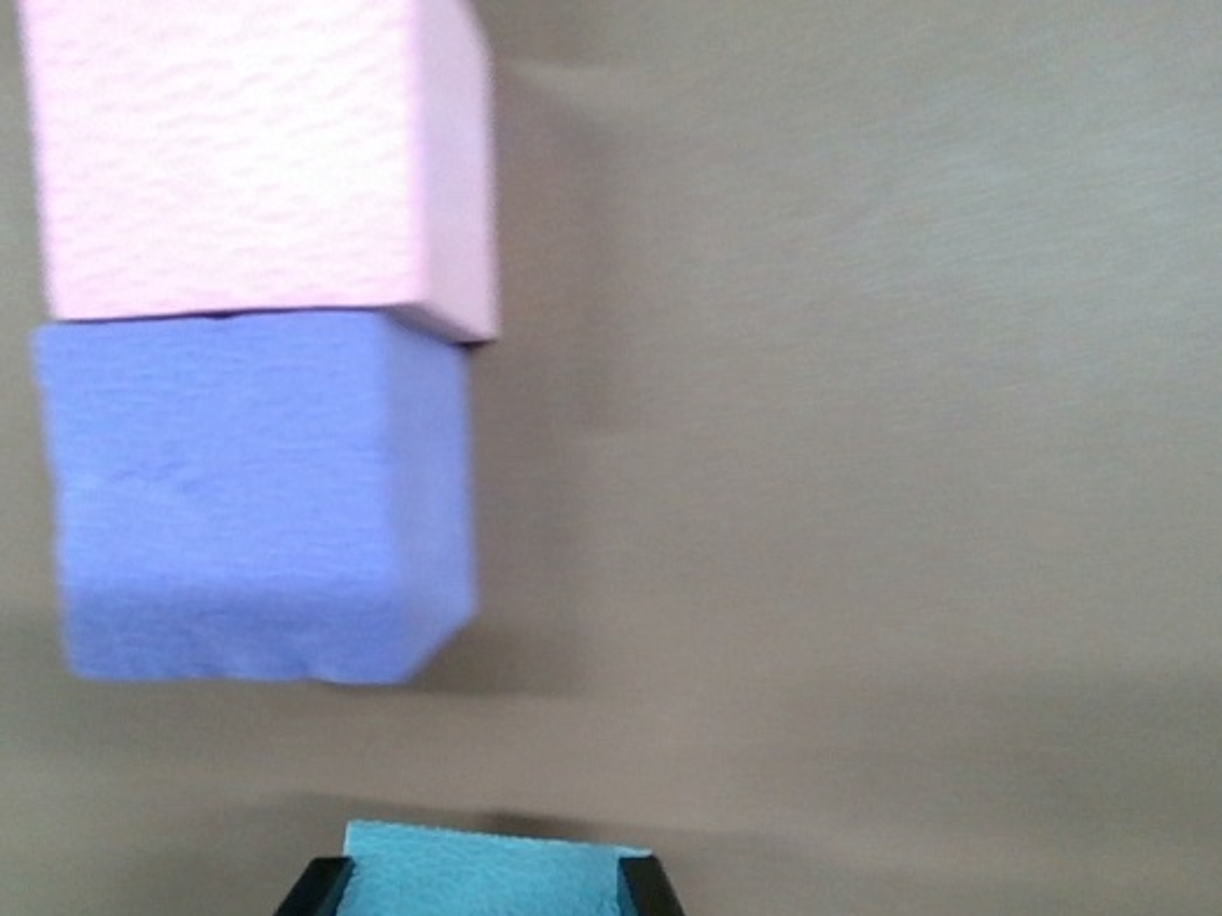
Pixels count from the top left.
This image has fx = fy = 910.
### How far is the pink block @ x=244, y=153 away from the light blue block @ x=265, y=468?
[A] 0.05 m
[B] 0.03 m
[A] 0.05 m

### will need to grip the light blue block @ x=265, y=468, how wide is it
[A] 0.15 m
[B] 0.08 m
[B] 0.08 m

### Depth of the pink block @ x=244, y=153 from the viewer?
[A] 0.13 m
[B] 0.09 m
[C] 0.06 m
[A] 0.13 m

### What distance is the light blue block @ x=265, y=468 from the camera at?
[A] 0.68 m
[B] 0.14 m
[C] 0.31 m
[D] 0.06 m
[B] 0.14 m

